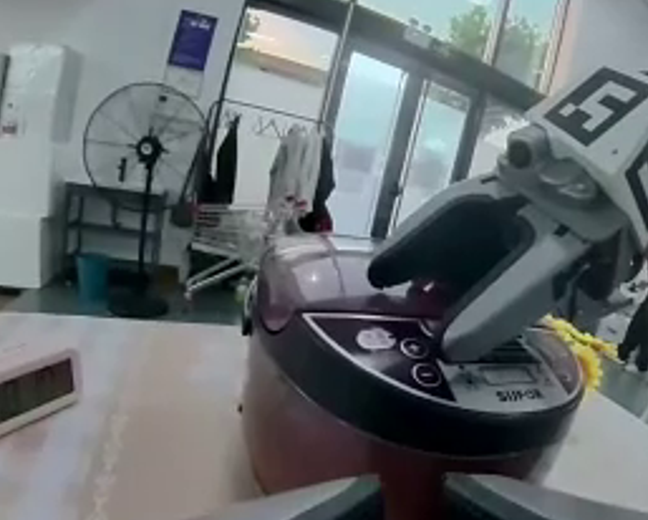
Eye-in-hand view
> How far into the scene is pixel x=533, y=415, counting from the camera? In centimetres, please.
17.6 centimetres.
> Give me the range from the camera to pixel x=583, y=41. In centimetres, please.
374.3 centimetres.
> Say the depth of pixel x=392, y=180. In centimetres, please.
389.8 centimetres.
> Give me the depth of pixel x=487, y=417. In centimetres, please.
17.1 centimetres.
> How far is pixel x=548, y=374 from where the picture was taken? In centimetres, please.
20.8 centimetres.
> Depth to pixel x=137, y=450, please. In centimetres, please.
37.3 centimetres.
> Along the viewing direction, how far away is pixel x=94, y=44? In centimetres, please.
265.7 centimetres.
